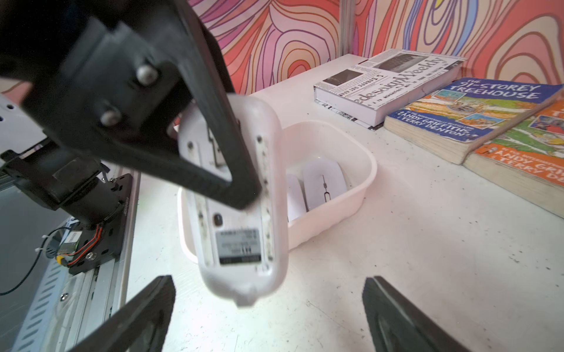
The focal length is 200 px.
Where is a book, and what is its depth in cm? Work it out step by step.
Position in the image: (396, 77)
Edges: (336, 108), (447, 55)
Size in the image = sqrt((447 - 336)^2 + (108 - 55)^2) = 123 px
Actual size: about 25.8 cm
Distance from the camera = focal length * actual size / size in the image = 200 * 25.8 / 123 = 42.0 cm
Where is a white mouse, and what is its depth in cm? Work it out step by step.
Position in the image: (324, 179)
Edges: (304, 187), (342, 173)
Size in the image = sqrt((342 - 304)^2 + (187 - 173)^2) = 40 px
Actual size: about 5.8 cm
Distance from the camera = focal length * actual size / size in the image = 200 * 5.8 / 40 = 29.0 cm
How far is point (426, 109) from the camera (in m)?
0.35
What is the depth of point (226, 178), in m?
0.09
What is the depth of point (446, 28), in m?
0.45
